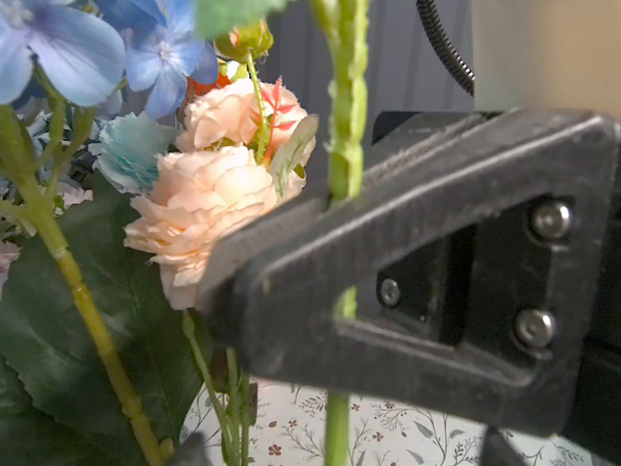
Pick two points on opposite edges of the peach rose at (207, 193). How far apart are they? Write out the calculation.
True size ≈ 5.9 cm
Edge pixels: (153, 259), (246, 147)
Size in pixels = √((246 - 153)² + (259 - 147)²) = 146 px
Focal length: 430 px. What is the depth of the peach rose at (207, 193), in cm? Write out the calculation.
Distance from the camera = focal length × true size / size in pixels = 430 × 5.9 / 146 = 17.4 cm
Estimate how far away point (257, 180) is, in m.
0.188
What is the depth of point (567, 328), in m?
0.088
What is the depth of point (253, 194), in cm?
18.5
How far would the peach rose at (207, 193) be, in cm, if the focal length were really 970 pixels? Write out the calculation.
Distance from the camera = focal length × true size / size in pixels = 970 × 5.9 / 146 = 39.2 cm
